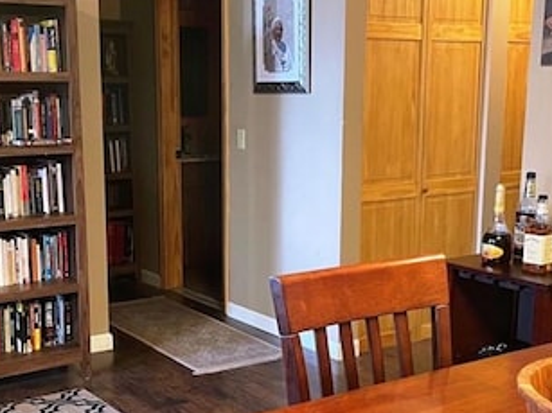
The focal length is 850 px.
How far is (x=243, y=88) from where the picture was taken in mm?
4726

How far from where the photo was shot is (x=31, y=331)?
12.4 ft

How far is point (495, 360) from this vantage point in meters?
1.71

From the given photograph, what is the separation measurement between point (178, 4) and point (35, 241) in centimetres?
231

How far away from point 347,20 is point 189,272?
2468 millimetres

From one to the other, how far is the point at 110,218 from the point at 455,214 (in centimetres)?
240

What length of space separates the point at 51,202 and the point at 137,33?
2181mm

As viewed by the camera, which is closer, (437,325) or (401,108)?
(437,325)

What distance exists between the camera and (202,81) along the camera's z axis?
19.0ft

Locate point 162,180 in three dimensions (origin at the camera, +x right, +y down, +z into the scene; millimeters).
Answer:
(-745, -169, 5535)

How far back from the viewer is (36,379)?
3.83 m

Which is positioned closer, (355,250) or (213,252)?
(355,250)

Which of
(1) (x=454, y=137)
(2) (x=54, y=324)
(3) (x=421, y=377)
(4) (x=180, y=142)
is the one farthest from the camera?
(4) (x=180, y=142)

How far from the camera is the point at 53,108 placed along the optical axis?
12.2 ft

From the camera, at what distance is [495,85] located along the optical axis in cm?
460

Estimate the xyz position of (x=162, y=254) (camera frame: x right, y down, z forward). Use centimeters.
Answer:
(-76, 32, 565)

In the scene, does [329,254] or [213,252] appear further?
[213,252]

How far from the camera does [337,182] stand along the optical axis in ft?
13.5

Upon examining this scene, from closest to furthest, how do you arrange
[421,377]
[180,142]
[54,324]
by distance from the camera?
1. [421,377]
2. [54,324]
3. [180,142]

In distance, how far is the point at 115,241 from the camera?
578 cm

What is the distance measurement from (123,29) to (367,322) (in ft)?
13.9

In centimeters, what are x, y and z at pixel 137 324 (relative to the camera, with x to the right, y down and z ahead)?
(-80, 68, 482)

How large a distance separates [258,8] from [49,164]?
1.48 m
